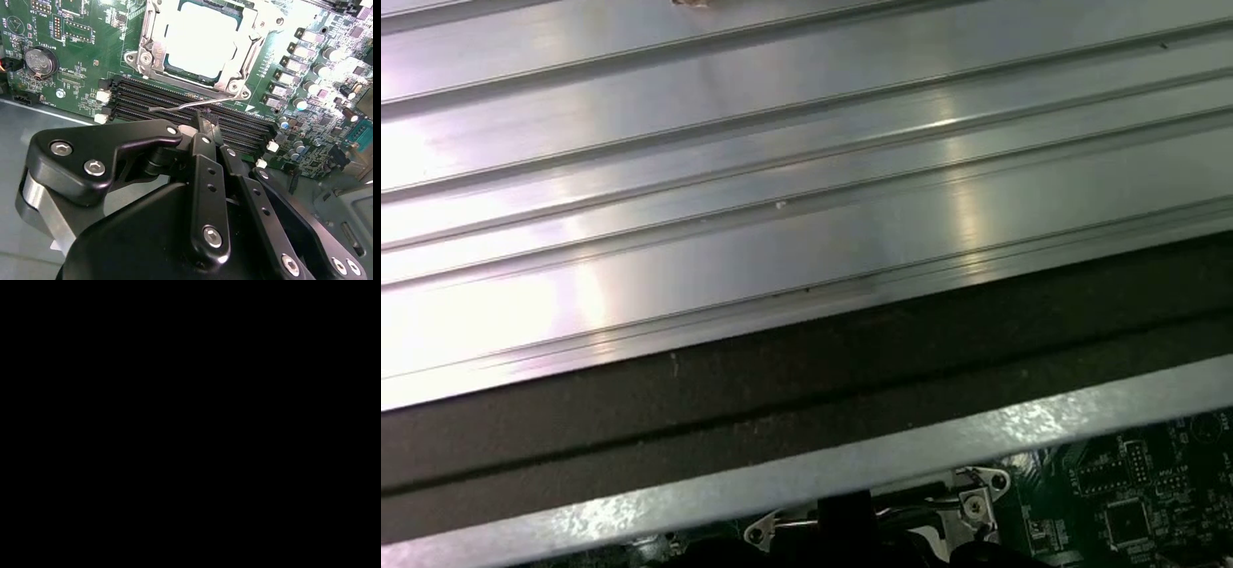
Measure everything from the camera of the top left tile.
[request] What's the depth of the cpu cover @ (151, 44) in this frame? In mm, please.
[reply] approx. 162 millimetres
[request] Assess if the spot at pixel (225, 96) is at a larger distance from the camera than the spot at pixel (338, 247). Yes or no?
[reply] yes
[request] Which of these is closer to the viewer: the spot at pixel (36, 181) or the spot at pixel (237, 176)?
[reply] the spot at pixel (36, 181)
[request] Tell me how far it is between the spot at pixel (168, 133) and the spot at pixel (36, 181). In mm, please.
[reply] approx. 57 millimetres
